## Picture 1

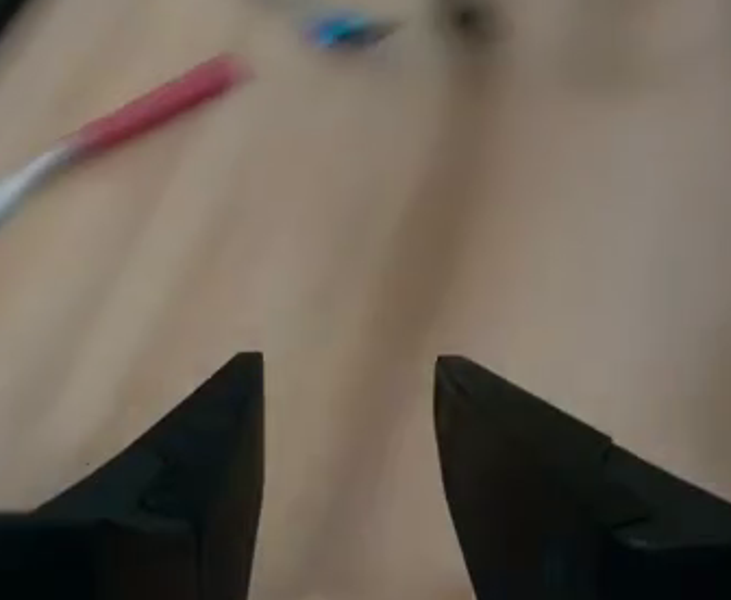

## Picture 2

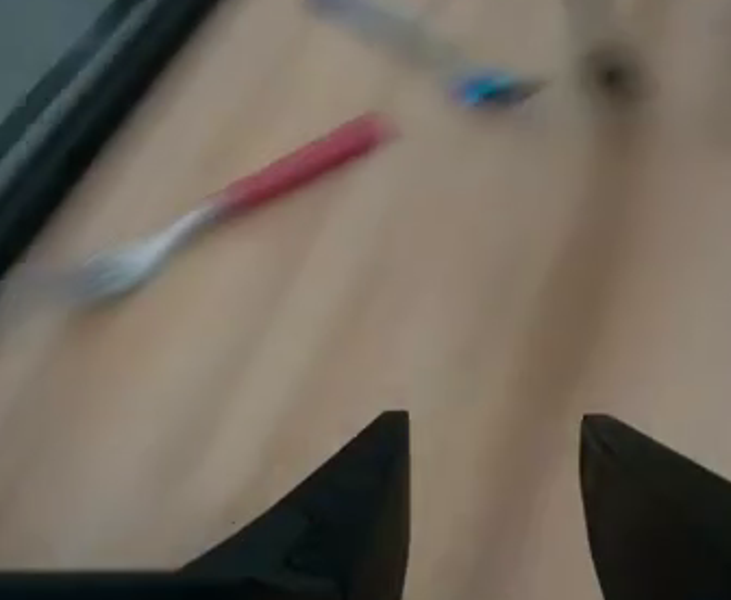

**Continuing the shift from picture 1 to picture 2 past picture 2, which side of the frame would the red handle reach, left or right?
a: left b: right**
b: right

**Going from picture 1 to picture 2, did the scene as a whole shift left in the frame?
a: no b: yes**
a: no

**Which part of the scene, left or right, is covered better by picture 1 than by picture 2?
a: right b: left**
a: right

